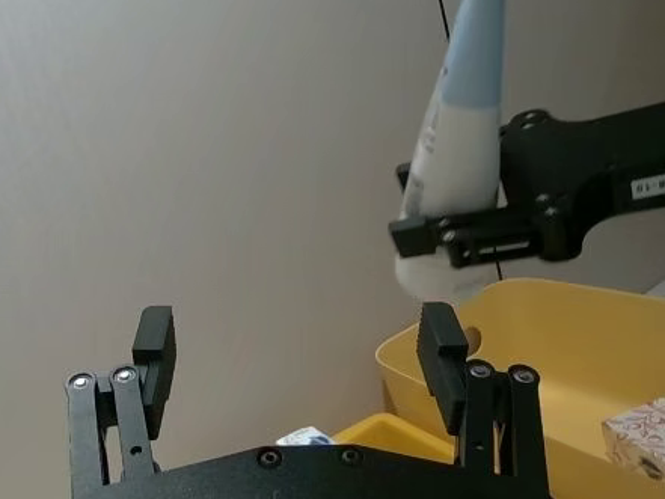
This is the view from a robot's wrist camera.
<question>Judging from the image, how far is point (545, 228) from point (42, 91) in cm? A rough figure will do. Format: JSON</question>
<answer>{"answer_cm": 32}</answer>
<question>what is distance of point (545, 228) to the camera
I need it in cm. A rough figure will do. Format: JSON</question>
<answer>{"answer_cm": 25}</answer>
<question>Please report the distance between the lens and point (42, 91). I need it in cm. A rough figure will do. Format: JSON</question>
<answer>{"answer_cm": 38}</answer>
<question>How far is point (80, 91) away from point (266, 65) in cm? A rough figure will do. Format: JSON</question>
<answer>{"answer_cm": 15}</answer>
